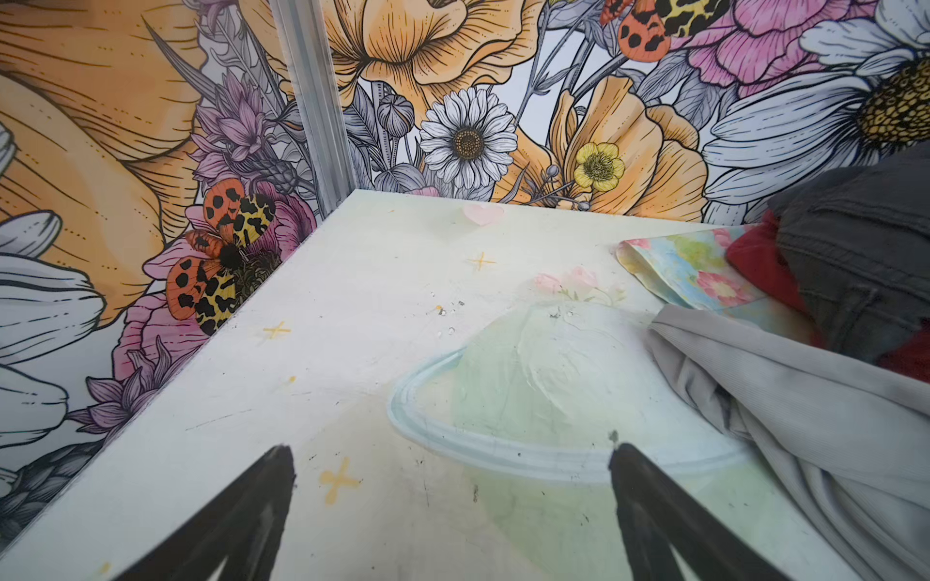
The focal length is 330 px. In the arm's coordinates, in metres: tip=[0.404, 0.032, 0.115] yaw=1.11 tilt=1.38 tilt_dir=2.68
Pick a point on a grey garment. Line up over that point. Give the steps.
Grey garment: at (834, 420)
Going straight down, the gripper lands at: (453, 573)
Gap right in the image ≈ 0.190 m
Gap up in the image ≈ 0.042 m
Image right, in the arm's axes = (cos(yaw), sin(yaw)) = (cos(1.11), sin(1.11)) = (0.445, 0.896)
Image up, in the arm's axes = (-sin(yaw), cos(yaw)) = (-0.896, 0.445)
Move = gap right × image right + gap up × image up = 0.190 × (0.445, 0.896) + 0.042 × (-0.896, 0.445) = (0.047, 0.189) m
Goal = tip + move = (0.404, 0.032) + (0.047, 0.189) = (0.451, 0.221) m
Distance to move = √(0.047² + 0.189²) = 0.195 m
Lined up already (within 0.02 m)? 0.195 ≥ 0.02, so no
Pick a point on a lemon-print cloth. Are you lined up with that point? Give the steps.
Lemon-print cloth: at (679, 265)
Going straight down, the gripper lands at: (453, 573)
Gap right in the image ≈ 0.213 m
Gap up in the image ≈ 0.201 m
Image right, in the arm's axes = (cos(yaw), sin(yaw)) = (cos(1.11), sin(1.11)) = (0.445, 0.896)
Image up, in the arm's axes = (-sin(yaw), cos(yaw)) = (-0.896, 0.445)
Move = gap right × image right + gap up × image up = 0.213 × (0.445, 0.896) + 0.201 × (-0.896, 0.445) = (-0.085, 0.280) m
Goal = tip + move = (0.404, 0.032) + (-0.085, 0.280) = (0.319, 0.312) m
Distance to move = √((-0.085)² + 0.280²) = 0.293 m
Lined up (within 0.02 m)? 0.293 ≥ 0.02, so no
